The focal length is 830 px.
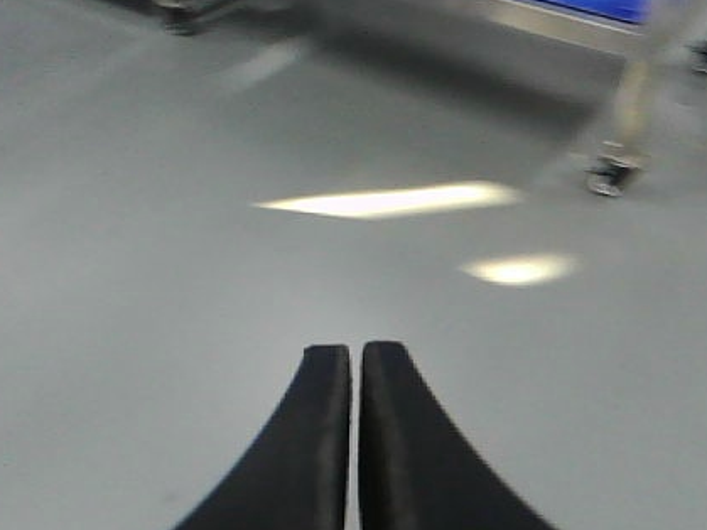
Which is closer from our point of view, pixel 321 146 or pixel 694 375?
pixel 694 375

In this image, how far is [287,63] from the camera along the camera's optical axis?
8.306 ft

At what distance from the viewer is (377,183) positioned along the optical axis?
2.050m

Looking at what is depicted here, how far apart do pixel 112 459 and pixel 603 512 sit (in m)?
0.635

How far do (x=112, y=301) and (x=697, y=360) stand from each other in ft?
3.640

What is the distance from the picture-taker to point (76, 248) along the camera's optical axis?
6.069ft

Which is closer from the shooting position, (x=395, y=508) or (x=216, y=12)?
(x=395, y=508)

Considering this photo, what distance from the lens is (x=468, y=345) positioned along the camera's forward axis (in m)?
1.636

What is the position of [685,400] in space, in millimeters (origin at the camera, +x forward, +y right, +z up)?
(1180, 460, -187)

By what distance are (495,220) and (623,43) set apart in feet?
1.584

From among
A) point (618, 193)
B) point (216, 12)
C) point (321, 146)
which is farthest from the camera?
point (216, 12)

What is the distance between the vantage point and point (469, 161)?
2131 mm

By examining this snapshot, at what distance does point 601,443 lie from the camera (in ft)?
3.720

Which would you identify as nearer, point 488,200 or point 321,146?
point 488,200

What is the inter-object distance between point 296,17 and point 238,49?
0.978ft

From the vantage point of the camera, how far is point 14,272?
179.2 centimetres

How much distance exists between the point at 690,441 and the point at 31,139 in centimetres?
176.5

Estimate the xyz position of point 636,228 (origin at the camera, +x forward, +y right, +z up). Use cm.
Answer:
(146.5, 49.7, 6.5)

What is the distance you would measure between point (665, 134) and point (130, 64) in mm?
1568

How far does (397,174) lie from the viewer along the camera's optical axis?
2.083 meters

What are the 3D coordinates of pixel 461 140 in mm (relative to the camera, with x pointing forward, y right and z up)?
(2209, 289, 333)

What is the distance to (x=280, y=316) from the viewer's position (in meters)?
1.691

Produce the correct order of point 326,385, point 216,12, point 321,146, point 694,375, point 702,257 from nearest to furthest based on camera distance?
point 326,385, point 694,375, point 702,257, point 321,146, point 216,12
